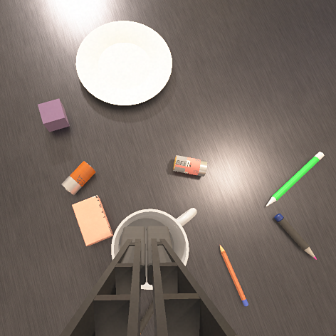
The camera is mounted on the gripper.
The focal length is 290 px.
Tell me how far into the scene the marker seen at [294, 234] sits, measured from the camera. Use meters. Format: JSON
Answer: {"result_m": 0.460}
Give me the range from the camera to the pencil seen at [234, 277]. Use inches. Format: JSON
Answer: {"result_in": 17.2}
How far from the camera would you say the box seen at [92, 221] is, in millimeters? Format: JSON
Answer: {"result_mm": 403}
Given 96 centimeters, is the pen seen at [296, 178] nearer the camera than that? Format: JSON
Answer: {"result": true}
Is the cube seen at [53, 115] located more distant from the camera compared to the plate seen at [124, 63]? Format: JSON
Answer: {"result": false}
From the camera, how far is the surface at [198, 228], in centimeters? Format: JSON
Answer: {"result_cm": 45.6}
